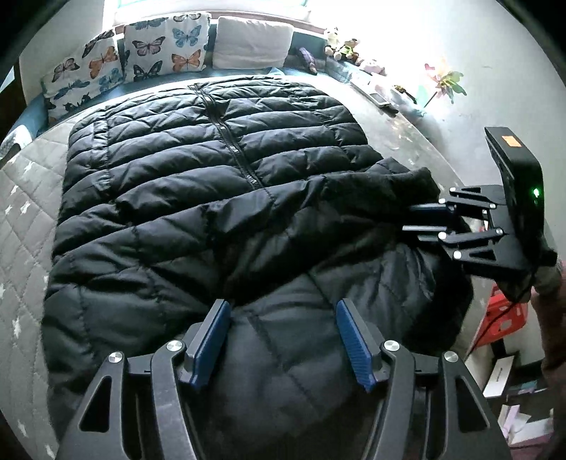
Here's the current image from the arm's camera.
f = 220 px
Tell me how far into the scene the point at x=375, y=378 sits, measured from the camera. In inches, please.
2.4

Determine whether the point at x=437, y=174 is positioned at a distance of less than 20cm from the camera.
no

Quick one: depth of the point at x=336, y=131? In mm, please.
255

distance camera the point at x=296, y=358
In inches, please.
4.1

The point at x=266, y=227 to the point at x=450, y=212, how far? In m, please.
0.197

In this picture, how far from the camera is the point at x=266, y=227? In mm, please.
156

